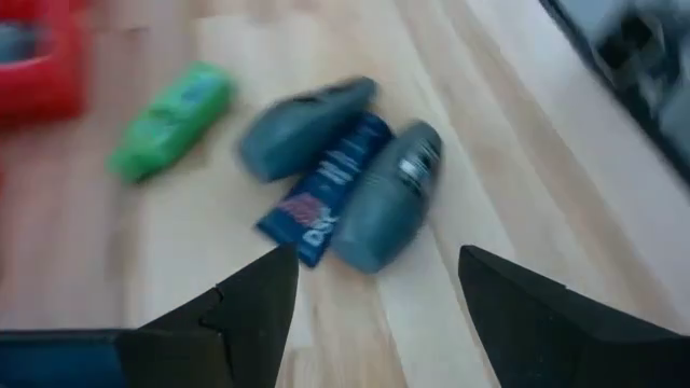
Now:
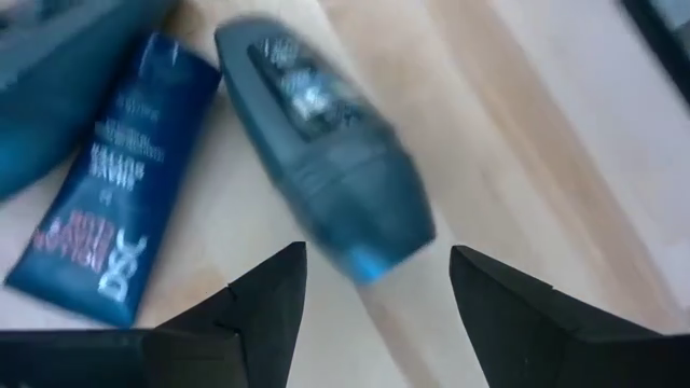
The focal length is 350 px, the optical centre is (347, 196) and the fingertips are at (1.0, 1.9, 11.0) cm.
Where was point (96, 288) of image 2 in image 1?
[302, 236]
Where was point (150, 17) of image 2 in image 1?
[366, 104]
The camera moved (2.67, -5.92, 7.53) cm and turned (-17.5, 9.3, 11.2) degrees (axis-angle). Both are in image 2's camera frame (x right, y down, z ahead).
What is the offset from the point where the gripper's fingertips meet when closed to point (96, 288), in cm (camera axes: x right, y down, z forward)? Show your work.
In image 1: (302, 236)
Lens distortion: small
Corrected for the turn = (302, 236) rotated by (17.5, -9.3, -11.2) degrees = (240, 142)
Parallax in y = 142 - 288 = -146 px
Pixels from centre = 142 - 196 = -54 px
Depth = (focal length * move down - pixels from centre * move ahead) / parallax = (350 * (-5.92) - (-54) * 7.53) / (-146) = (-2072 - (-406.62)) / (-146) = -1665.38 / (-146) = 11.4 cm
Right of the camera = (x - centre x) * depth / focal length = (96 - 347) * 11.4 / 350 = -8.2 cm
Down from the camera = (y - centre y) * depth / focal length = (288 - 196) * 11.4 / 350 = 3.0 cm
Offset = (right, down, depth) - fingertips = (-8.2, 3.0, 11.4) - (1.0, 1.9, 11.0) = (-9.2, 1.1, 0.4) cm
Between the fingers? no
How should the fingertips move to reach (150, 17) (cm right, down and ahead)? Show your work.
In image 1: (366, 104)
Lens distortion: small
Corrected for the turn = (366, 104) rotated by (17.5, -9.3, -11.2) degrees = (275, -22)
Parallax in x = 275 - 150 = 125 px
Pixels from centre = 275 - 347 = -72 px
Depth = (focal length * move right - pixels from centre * move ahead) / parallax = (350 * 2.67 - (-72) * 7.53) / 125 = (934.5 - (-542.16)) / 125 = 1476.66 / 125 = 11.8 cm
Right of the camera = (x - centre x) * depth / focal length = (150 - 347) * 11.8 / 350 = -6.6 cm
Down from the camera = (y - centre y) * depth / focal length = (17 - 196) * 11.8 / 350 = -6.0 cm
Offset = (right, down, depth) - fingertips = (-6.6, -6.0, 11.8) - (1.0, 1.9, 11.0) = (-7.6, -7.9, 0.8) cm
Between the fingers? no
